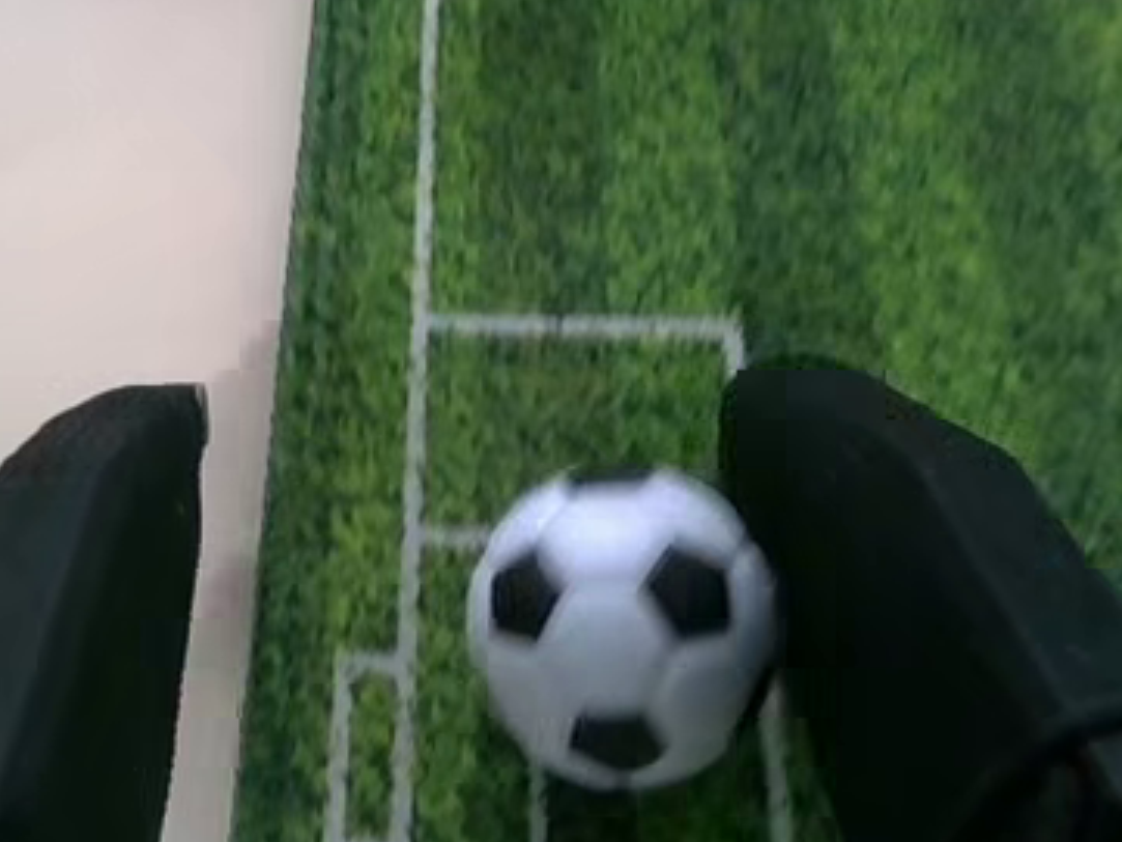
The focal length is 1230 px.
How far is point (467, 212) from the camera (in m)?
0.121
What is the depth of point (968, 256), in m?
0.117
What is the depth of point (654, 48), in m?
0.131
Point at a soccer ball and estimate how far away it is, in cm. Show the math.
Location: (620, 601)
Endpoints: (621, 473), (621, 787)
Size in the image = 787 - 473 = 314 px
Real size ≈ 2.2 cm
Distance = focal length × real size / size in the image = 1230 × 2.2 / 314 = 8.6 cm
